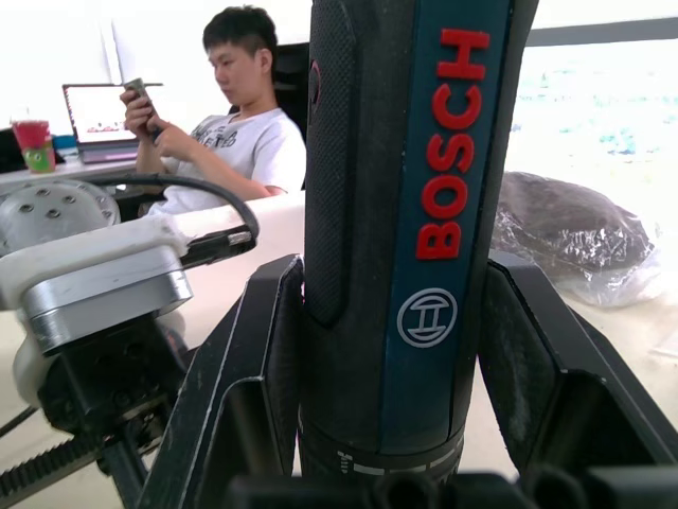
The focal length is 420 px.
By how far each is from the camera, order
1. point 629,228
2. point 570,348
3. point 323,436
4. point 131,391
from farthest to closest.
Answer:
point 629,228 → point 131,391 → point 323,436 → point 570,348

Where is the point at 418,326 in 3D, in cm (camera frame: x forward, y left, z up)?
(7.2, -1.3, -1.3)

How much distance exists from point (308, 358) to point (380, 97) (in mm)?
49

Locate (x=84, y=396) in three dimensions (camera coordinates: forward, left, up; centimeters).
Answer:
(12.7, 7.9, -4.4)

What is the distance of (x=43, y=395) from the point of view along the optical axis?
13.4cm

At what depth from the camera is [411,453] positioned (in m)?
0.082

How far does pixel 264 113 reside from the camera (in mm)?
1003

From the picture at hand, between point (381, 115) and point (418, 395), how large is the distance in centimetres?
5.0

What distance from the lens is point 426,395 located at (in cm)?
7.7

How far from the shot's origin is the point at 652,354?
12.04 inches

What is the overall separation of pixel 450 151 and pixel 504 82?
0.013 metres

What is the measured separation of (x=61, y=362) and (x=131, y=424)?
0.030m

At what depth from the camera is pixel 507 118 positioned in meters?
0.065

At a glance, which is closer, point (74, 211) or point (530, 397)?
point (530, 397)

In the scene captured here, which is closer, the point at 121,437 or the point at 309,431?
the point at 309,431

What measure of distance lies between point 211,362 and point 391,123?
0.146 feet

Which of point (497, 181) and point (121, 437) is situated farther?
point (121, 437)

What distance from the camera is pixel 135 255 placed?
0.413 feet

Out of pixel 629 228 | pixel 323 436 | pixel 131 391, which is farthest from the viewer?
pixel 629 228

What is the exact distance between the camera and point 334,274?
7.1 cm

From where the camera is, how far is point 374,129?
0.062 meters

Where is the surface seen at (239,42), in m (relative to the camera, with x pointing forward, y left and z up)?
(0.996, 0.241, 0.503)
